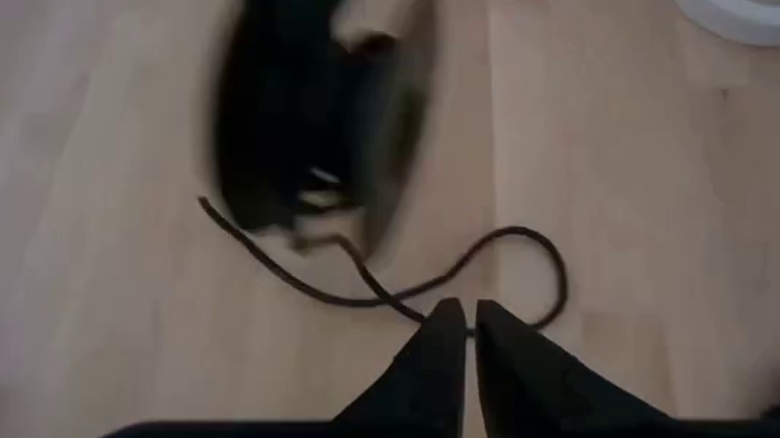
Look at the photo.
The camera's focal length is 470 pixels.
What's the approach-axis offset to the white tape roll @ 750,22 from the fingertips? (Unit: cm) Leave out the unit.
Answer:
24.2
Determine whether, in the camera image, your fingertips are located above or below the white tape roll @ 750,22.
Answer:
Below
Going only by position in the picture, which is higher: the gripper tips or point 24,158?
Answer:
Point 24,158
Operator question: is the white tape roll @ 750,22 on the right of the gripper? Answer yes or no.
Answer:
Yes
